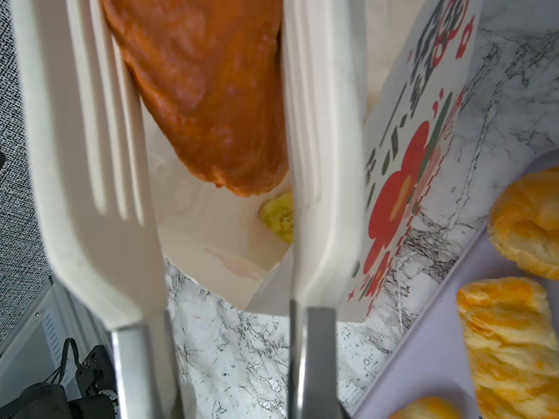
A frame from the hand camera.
**camera to the orange-brown bread at 192,13 distance pls
In meters, please. Round it. Format: JSON**
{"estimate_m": 0.07}

**Is the target, the orange-brown bread at 192,13, left or right of where the fingers are? Format: JSON**
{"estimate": "left"}

**To center the gripper's aim on the orange-brown bread at 192,13, which vertical direction in the camera picture? Format: JSON**
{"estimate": "up"}

